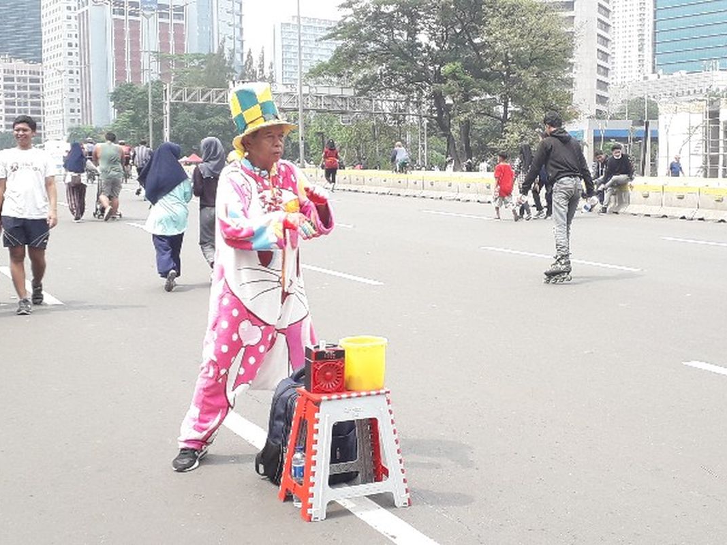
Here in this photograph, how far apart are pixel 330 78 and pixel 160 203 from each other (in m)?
50.6

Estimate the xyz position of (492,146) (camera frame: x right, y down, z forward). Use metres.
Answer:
(7.27, -7.06, 57.22)

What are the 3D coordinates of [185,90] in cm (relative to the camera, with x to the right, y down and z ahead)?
(-1011, -1036, 5788)

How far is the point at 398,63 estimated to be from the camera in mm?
57499

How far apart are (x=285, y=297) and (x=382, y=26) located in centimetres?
5503

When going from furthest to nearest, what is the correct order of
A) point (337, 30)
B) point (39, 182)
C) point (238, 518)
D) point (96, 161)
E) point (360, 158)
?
point (360, 158), point (337, 30), point (96, 161), point (39, 182), point (238, 518)

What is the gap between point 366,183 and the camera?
37000 millimetres

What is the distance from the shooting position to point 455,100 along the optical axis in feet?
184

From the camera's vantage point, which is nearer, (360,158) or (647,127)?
(647,127)

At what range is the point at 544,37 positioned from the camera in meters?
53.8

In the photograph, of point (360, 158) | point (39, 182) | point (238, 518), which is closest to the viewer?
point (238, 518)

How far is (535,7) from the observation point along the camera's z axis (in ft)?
176

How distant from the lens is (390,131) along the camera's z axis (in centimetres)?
6975

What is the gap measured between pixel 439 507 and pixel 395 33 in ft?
183

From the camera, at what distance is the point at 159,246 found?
11227mm

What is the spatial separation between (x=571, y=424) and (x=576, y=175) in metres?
6.31

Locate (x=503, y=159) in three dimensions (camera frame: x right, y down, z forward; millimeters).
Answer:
(2962, -2405, 21593)

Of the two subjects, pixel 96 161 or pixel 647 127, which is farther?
pixel 647 127

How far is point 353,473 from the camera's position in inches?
175

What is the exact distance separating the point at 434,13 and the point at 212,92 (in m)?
13.6

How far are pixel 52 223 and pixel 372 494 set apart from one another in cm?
591

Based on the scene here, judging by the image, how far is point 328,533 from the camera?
13.1 feet

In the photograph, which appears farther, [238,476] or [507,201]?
[507,201]
